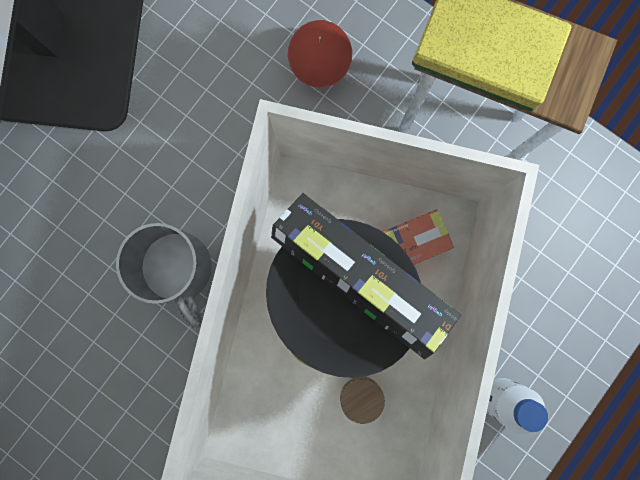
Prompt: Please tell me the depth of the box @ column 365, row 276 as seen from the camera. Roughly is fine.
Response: 53 centimetres

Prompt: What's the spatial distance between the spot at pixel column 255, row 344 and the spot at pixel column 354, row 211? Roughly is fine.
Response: 19 centimetres

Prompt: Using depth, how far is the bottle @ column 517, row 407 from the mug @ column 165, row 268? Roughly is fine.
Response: 41 centimetres

